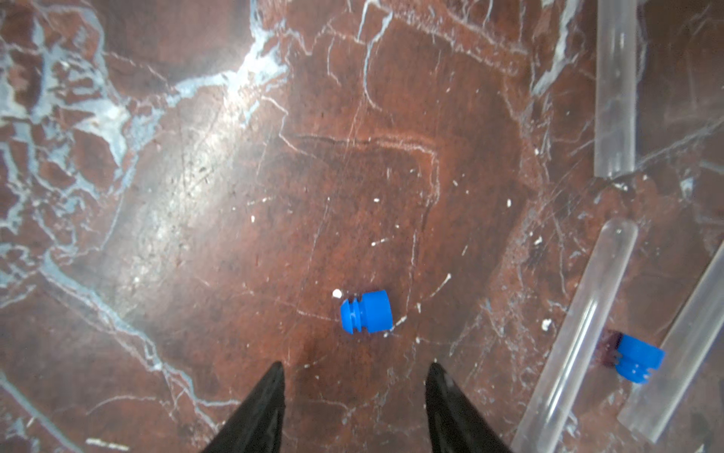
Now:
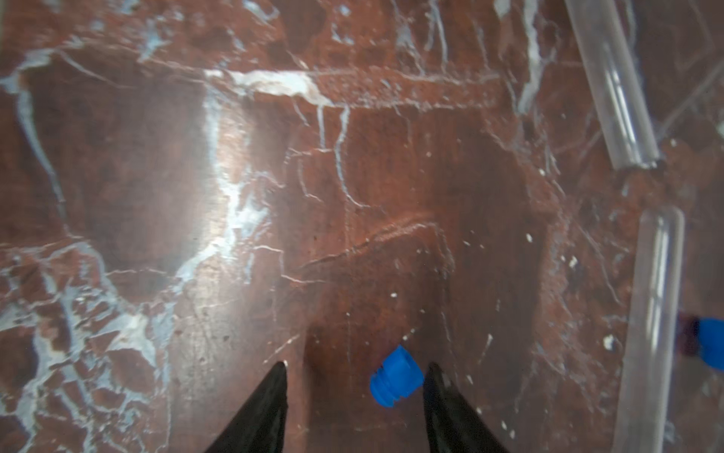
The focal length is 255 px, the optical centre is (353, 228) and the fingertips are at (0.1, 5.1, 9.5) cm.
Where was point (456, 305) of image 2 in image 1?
[428, 234]
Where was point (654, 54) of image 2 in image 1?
[650, 98]
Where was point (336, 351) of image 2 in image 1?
[305, 228]
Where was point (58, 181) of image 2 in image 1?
out of view
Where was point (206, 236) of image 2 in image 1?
[219, 65]
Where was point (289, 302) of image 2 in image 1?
[277, 163]
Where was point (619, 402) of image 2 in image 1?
[538, 381]
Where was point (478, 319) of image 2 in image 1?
[444, 256]
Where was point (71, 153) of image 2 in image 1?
out of view
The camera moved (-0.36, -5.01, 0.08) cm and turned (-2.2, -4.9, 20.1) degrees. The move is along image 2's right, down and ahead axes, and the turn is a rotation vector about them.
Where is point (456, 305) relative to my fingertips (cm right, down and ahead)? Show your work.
Match in image 1: (428, 234)
Lens distortion: small
Without the rotation = (428, 234) rotated by (2.2, 4.9, -20.1) degrees = (448, 194)
Disparity in y = 194 − 305 = -111 px
Pixels from centre = 194 − 228 = -34 px
Depth = (focal length × move down − pixels from centre × move ahead) / disparity = (255 × (-5.01) − (-34) × 0.08) / (-111) = (-1277.55 − (-2.72)) / (-111) = -1274.83 / (-111) = 11.5 cm
Right of the camera ≈ 4.7 cm
Down from the camera ≈ 3.3 cm
From the fingertips = (right, down, depth) − fingertips = (4.7, 3.3, 11.5) − (0.1, 5.1, 9.5) = (4.6, -1.8, 2.0) cm
If I closed now, would that point be between the fingertips? no
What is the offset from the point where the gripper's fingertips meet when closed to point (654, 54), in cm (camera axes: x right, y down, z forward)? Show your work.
Match in image 1: (650, 98)
Lens distortion: small
Without the rotation = (650, 98) rotated by (2.2, 4.9, -20.1) degrees = (640, -41)
Disparity in y = -41 − 54 = -95 px
Pixels from centre = -41 − 228 = -269 px
Depth = (focal length × move down − pixels from centre × move ahead) / disparity = (255 × (-5.01) − (-269) × 0.08) / (-95) = (-1277.55 − (-21.52)) / (-95) = -1256.03 / (-95) = 13.2 cm
Right of the camera ≈ 15.6 cm
Down from the camera ≈ -8.3 cm
From the fingertips = (right, down, depth) − fingertips = (15.6, -8.3, 13.2) − (0.1, 5.1, 9.5) = (15.5, -13.4, 3.7) cm
If I closed now, would that point be between the fingertips? no
